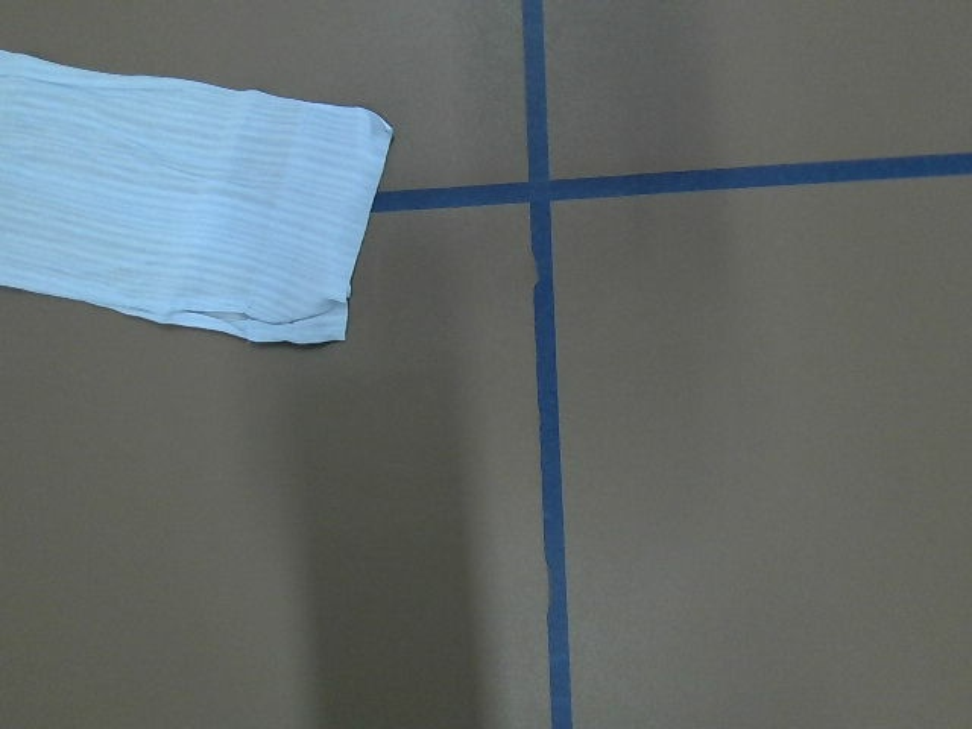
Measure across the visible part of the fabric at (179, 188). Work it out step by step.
Real size ≈ 12.2 cm
Opposite edges: (158, 320), (197, 82)
Apparent size = √((197 − 158)² + (320 − 82)²) = 241 px
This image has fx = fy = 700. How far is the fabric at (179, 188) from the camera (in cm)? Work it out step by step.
Depth = focal length × real size / apparent size = 700 × 12.2 / 241 = 35.4 cm
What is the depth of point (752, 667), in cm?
33.3
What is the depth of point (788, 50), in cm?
33.1
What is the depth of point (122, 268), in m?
0.358
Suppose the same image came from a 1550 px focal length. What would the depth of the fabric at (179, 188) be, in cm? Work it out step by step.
Depth = focal length × real size / apparent size = 1550 × 12.2 / 241 = 78.5 cm
